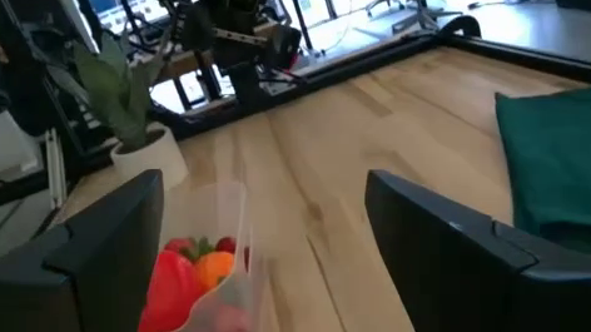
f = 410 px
In the gripper's forward direction, the gap from the tips to the dark green cloth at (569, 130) measures twenty-five centimetres.
The side of the gripper that the dark green cloth is on is the right.
